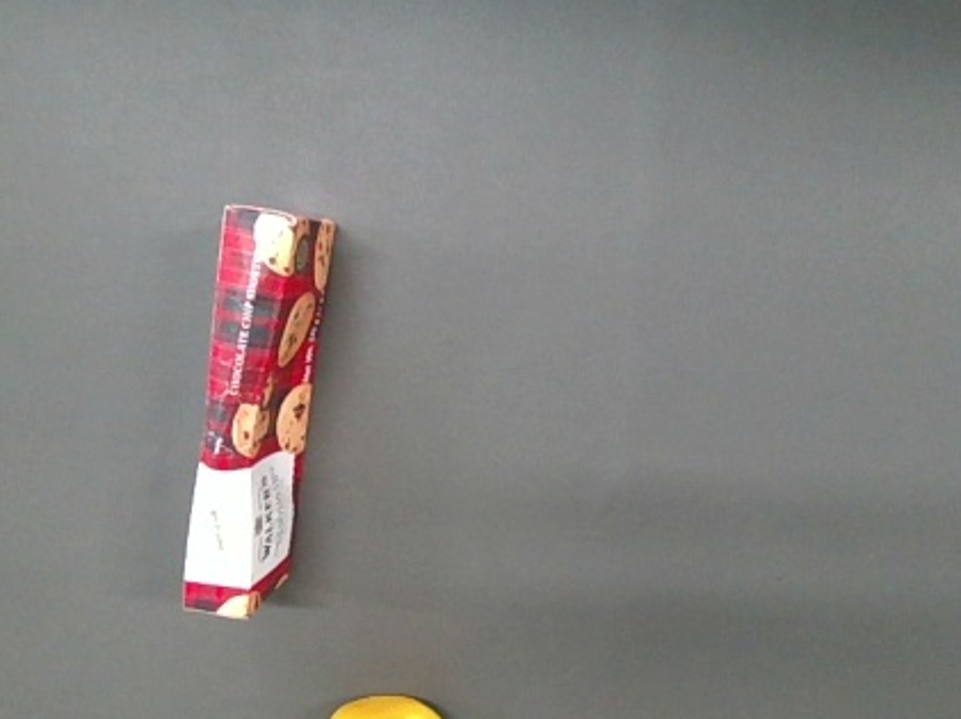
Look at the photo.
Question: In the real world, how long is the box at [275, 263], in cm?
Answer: 22.6 centimeters.

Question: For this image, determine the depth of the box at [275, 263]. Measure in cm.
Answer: 46.6 centimeters.

